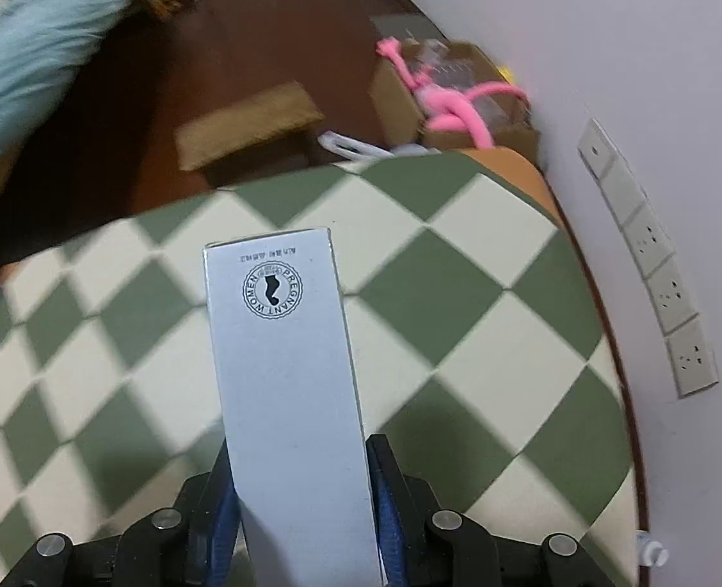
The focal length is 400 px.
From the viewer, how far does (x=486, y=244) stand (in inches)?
10.89

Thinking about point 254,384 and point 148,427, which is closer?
point 254,384

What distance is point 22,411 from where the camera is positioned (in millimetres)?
242

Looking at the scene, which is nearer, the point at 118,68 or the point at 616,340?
the point at 616,340

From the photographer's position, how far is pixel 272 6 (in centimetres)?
144.1

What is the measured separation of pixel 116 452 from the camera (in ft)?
0.741

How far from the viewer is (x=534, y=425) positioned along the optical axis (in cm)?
22.0

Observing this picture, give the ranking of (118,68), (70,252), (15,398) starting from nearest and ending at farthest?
(15,398) → (70,252) → (118,68)

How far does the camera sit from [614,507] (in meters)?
0.190

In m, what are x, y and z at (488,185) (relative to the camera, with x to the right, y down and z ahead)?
(0.103, -0.088, 0.300)

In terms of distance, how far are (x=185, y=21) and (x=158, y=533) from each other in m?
2.189

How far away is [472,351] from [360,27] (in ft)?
4.799

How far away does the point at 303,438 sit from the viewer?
0.090m

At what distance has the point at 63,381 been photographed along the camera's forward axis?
25.2cm

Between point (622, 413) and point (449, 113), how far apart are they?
62.3 centimetres

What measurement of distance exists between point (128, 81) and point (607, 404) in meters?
1.785

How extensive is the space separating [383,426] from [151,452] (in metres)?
0.158

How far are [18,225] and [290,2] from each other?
147.4 centimetres

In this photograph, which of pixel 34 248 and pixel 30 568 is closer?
pixel 30 568

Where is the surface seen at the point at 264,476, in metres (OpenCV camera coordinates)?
(-0.023, 0.044, 0.086)

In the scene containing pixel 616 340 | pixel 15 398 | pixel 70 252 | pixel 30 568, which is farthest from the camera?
pixel 616 340

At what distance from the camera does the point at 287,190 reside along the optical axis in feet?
1.023

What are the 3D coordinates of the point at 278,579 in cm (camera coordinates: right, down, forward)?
(-1.9, 7.3, 8.0)
